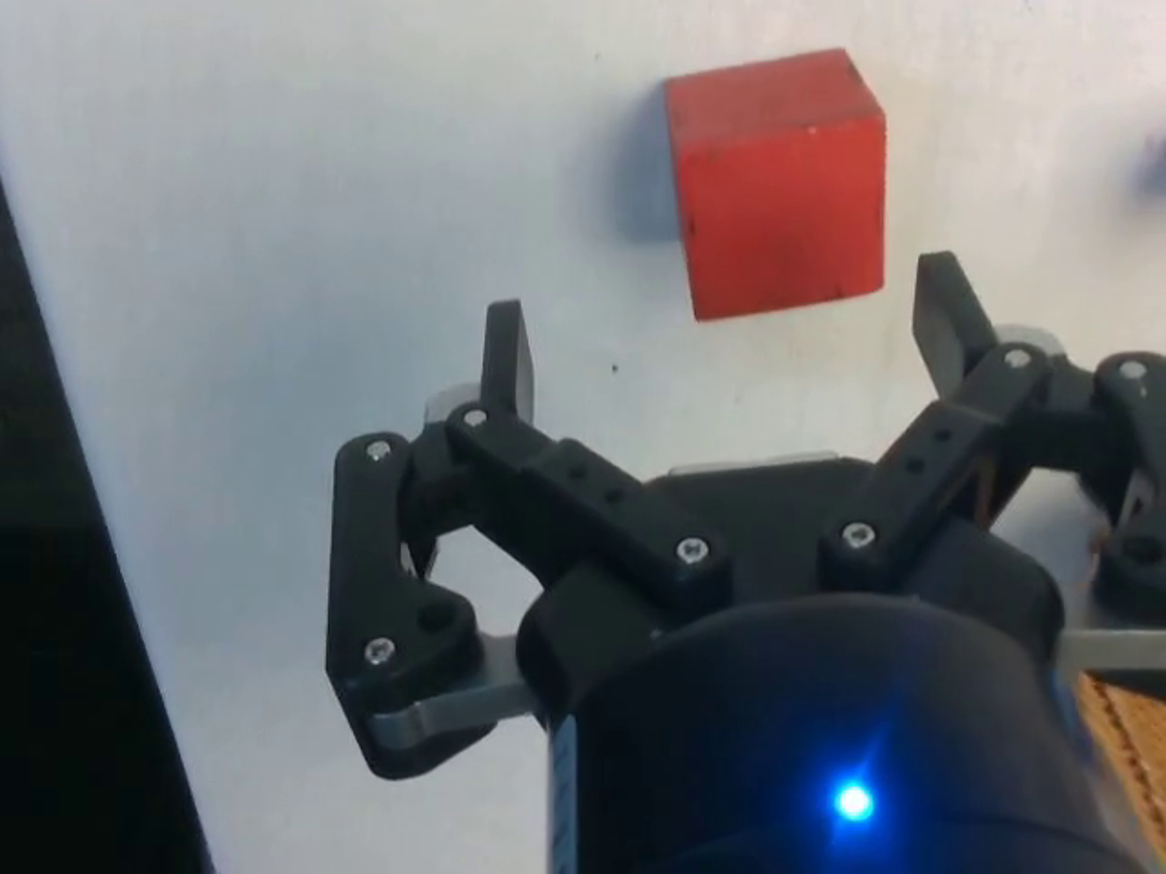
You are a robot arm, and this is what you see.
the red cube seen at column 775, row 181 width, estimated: 5.0 centimeters
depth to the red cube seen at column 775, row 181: 26.9 centimeters
